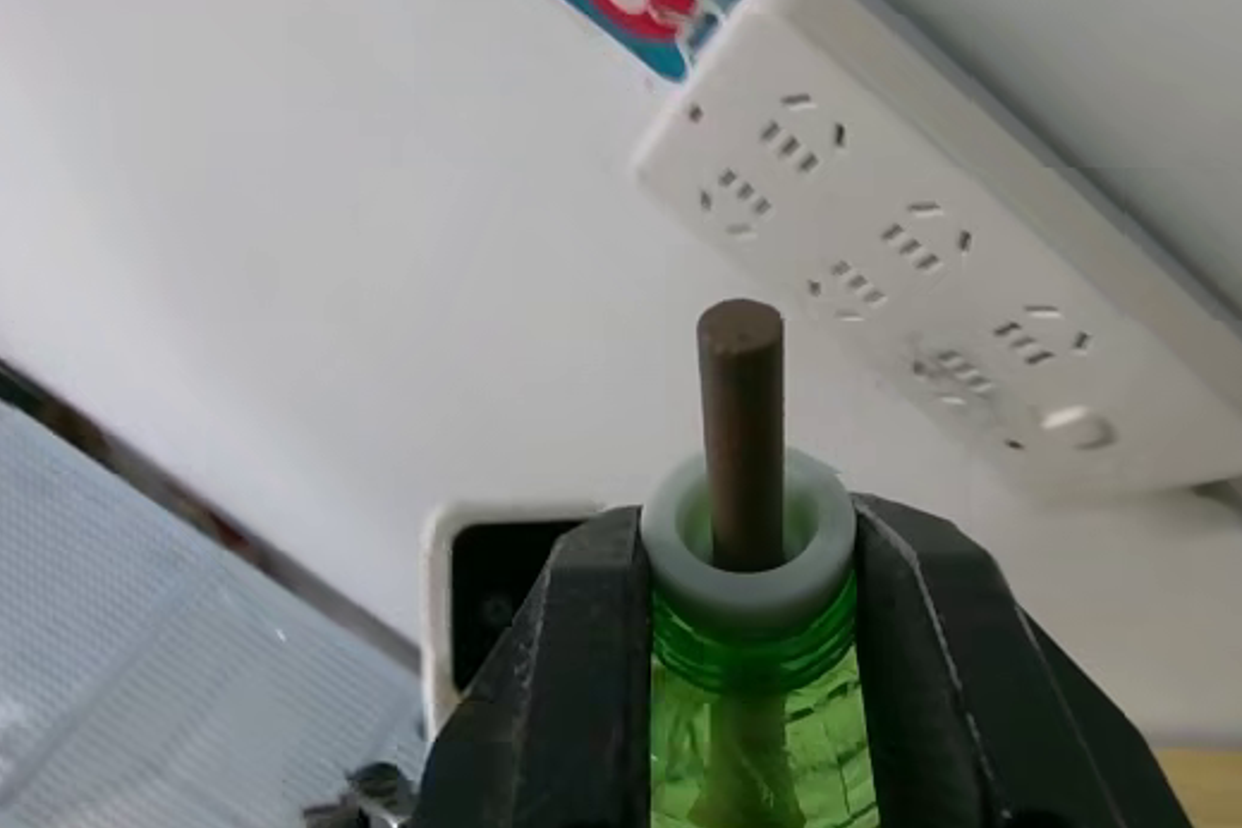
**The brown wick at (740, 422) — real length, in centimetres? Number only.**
2.5

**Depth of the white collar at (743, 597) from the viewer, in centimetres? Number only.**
8.4

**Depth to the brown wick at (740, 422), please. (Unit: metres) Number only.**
0.080

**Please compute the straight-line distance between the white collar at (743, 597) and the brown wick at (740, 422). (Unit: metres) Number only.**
0.016

